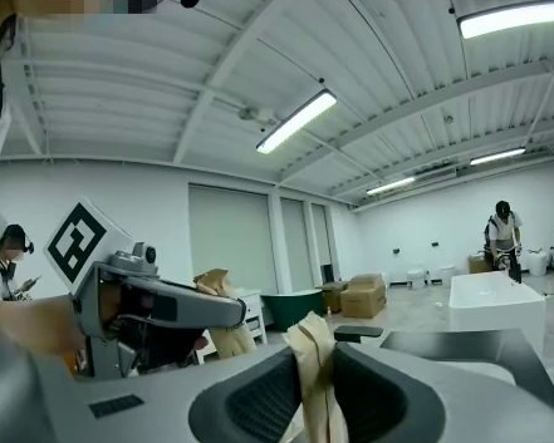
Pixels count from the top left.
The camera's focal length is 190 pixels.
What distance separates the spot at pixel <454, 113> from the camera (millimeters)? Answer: I'd say 2115 mm.
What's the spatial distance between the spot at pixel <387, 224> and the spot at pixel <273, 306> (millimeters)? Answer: Close to 4323 mm.
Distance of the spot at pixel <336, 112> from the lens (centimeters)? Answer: It's about 248.3 cm away.
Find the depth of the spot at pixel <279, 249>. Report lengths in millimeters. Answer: That's 4094 mm.
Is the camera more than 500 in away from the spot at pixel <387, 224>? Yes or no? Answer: no
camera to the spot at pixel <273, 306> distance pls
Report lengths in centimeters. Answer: Depth: 341.9 cm.
